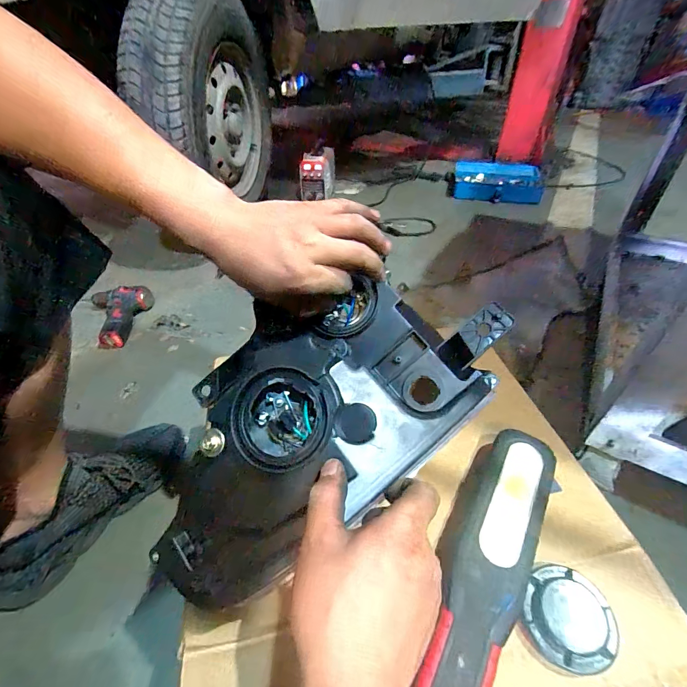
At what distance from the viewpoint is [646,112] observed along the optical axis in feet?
6.587

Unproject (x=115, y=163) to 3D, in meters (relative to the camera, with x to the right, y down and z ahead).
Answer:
(-0.166, -0.131, 0.259)

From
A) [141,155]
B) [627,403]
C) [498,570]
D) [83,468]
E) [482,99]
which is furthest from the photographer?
[482,99]

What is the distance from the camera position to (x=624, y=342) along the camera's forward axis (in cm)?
63.4

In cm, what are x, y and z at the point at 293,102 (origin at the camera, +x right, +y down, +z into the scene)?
(-22.1, -105.9, 156.3)

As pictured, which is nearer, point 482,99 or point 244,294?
point 244,294

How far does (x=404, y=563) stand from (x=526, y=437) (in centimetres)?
23.8

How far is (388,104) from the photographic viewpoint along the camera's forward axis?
1.978 metres

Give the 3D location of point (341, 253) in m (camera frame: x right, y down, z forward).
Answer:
(-0.002, -0.073, 0.290)

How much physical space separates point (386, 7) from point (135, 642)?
155.8 centimetres

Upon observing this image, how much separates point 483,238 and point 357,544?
4.600ft

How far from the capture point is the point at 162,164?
0.889 ft

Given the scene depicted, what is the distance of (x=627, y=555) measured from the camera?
316 millimetres

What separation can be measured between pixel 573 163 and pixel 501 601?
6.891ft

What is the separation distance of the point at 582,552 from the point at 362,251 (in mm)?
333

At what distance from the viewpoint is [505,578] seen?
28.7cm

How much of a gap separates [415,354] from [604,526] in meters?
0.240

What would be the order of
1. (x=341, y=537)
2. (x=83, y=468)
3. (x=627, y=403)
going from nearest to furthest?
(x=341, y=537), (x=627, y=403), (x=83, y=468)

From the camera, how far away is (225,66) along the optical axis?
38.17 inches

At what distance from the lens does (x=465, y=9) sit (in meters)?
1.050

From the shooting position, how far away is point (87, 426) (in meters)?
0.657

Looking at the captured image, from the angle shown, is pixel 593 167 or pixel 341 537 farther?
pixel 593 167
